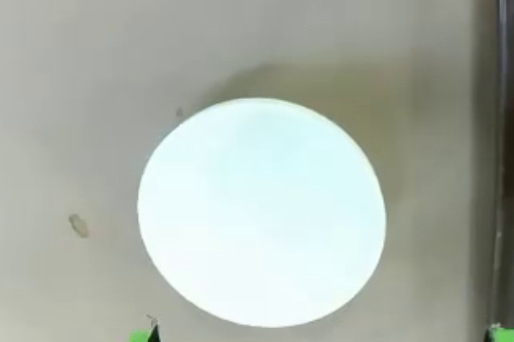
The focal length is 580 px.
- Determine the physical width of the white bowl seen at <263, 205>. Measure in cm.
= 11
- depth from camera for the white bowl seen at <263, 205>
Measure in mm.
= 254
